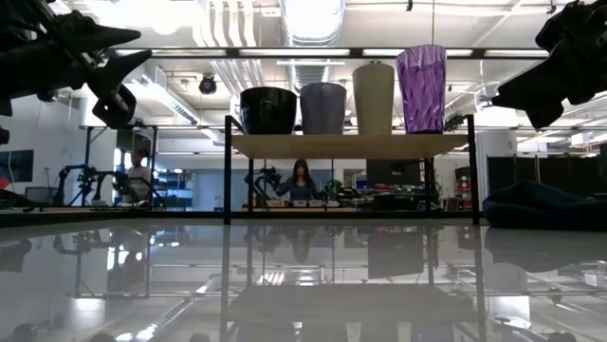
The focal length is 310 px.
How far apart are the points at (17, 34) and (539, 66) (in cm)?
64.5
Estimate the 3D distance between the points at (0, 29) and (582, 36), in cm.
70.1
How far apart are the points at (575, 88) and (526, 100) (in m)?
0.056
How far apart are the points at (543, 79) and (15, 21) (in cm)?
65.0
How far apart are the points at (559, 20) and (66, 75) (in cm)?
60.0
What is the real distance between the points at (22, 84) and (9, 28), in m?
0.073
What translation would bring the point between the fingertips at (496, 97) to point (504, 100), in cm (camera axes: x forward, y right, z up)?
0.8, 1.5, -0.2
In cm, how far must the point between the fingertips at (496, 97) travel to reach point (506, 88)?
1.9
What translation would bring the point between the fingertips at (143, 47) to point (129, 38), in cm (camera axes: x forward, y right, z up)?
-1.7, -0.8, 0.3
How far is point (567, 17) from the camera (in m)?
0.368
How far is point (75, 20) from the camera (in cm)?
36.5
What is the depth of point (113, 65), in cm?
40.6
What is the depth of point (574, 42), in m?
0.372
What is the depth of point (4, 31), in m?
0.383
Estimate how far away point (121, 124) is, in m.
0.438
